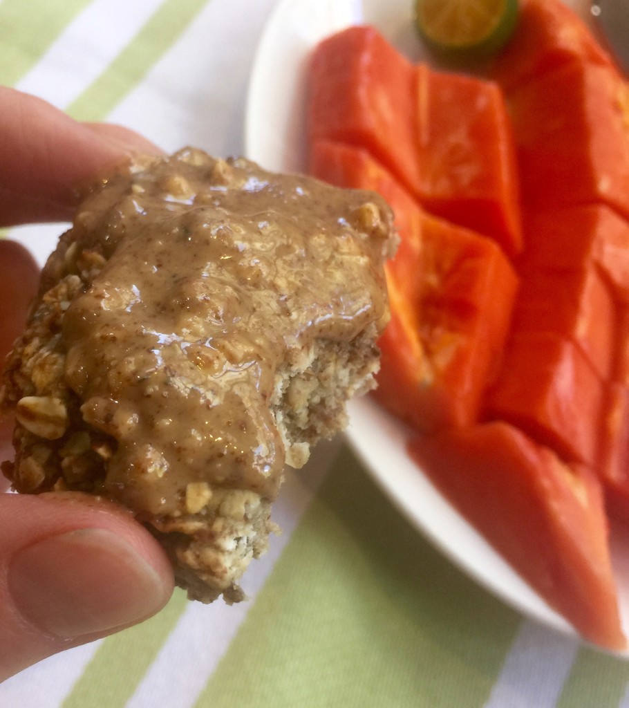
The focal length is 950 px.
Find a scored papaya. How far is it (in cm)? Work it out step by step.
Pixel: (431, 301)
Edges: (363, 151), (474, 420)
Span in pixels = √((474 - 363)² + (420 - 151)²) = 291 px
Physical span ≈ 6.0 cm
Depth = focal length · physical span / span in pixels = 950 · 6.0 / 291 = 19.6 cm
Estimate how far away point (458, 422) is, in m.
0.188
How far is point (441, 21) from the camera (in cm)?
23.7
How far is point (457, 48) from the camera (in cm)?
23.8
